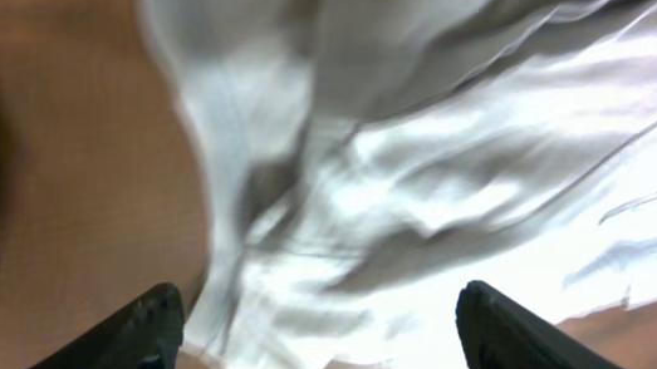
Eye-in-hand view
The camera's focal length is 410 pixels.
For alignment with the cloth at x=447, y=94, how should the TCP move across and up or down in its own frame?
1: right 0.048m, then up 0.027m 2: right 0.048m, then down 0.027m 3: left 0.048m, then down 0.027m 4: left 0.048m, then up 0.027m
1

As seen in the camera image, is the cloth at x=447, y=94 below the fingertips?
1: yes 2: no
2

